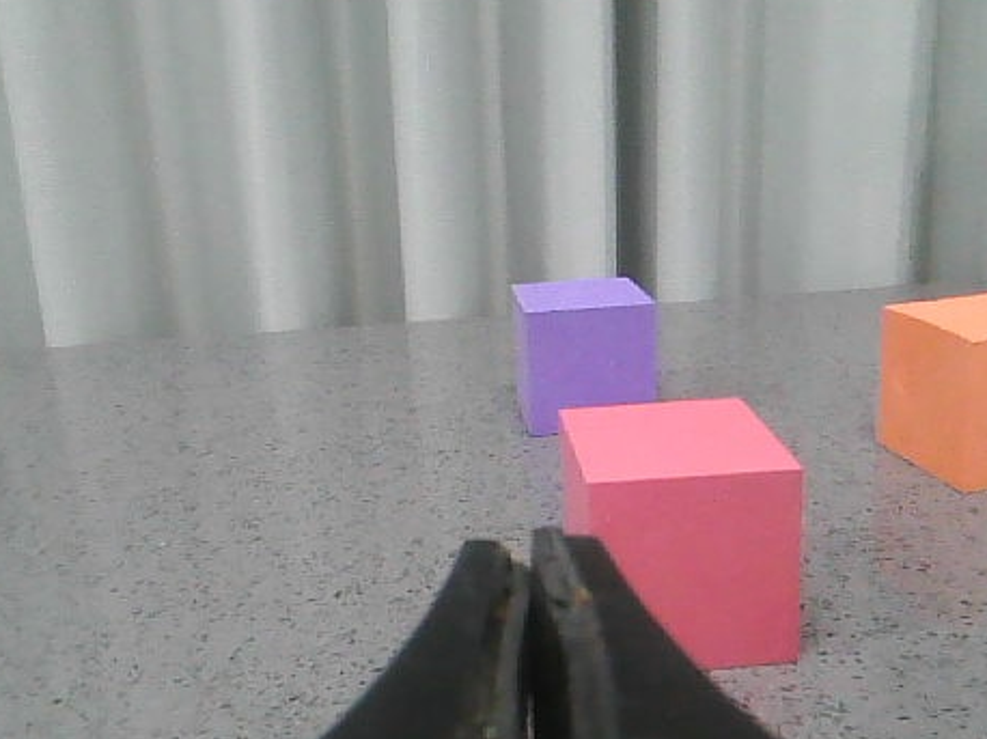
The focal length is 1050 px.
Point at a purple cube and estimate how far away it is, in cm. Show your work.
Location: (582, 330)
Opposite edges: (518, 359), (656, 352)
Apparent size = √((656 - 518)² + (359 - 352)²) = 138 px
Real size ≈ 6.4 cm
Distance from the camera = focal length · real size / apparent size = 1050 · 6.4 / 138 = 48.7 cm
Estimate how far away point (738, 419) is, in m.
0.33
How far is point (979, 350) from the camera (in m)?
0.40
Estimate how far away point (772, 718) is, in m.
0.28
